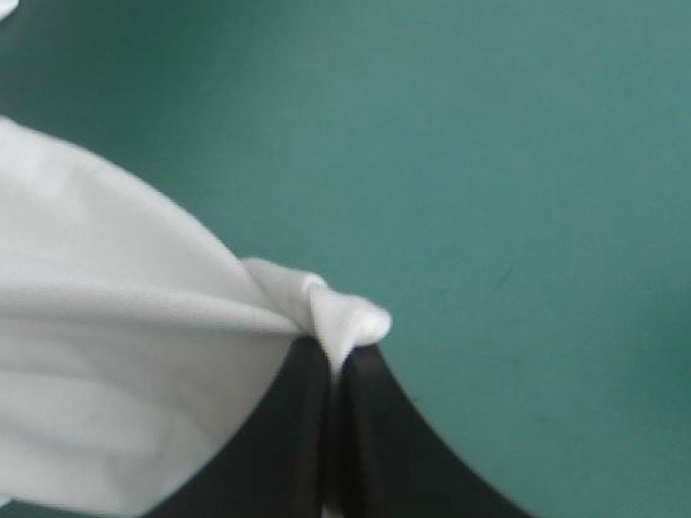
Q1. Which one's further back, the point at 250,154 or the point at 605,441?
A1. The point at 605,441 sits farther back.

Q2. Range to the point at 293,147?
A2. 31 cm, roughly.

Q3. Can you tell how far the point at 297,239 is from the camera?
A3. It's roughly 31 cm from the lens.

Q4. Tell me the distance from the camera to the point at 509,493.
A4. Its depth is about 34 cm.

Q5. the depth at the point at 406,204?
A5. Roughly 32 cm.

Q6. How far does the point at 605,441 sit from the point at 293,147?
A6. I'd say 23 cm.

